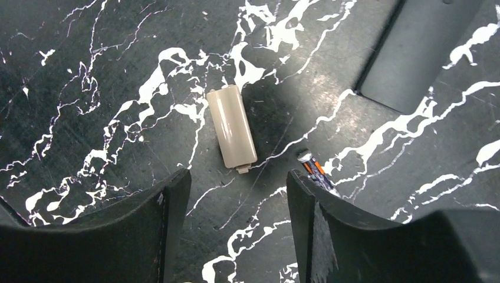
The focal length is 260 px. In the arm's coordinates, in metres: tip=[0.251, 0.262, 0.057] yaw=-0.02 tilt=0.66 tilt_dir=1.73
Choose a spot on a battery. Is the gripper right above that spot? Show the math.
Battery: at (315, 169)
Spot straight below the gripper: (245, 158)
Offset right in the picture ≈ 0.049 m
Offset up in the picture ≈ -0.007 m
Picture right, in the arm's axes = (cos(yaw), sin(yaw)) = (cos(-0.02), sin(-0.02)) = (1.000, -0.020)
Picture up, in the arm's axes = (-sin(yaw), cos(yaw)) = (0.020, 1.000)
Move = offset right × picture right + offset up × picture up = 0.049 × (1.000, -0.020) + (-0.007) × (0.020, 1.000) = (0.049, -0.008) m
New position = tip + move = (0.251, 0.262) + (0.049, -0.008) = (0.300, 0.254) m
Distance to move = √(0.049² + (-0.008)²) = 0.050 m
Lined up (within 0.02 m)? 0.050 ≥ 0.02, so no
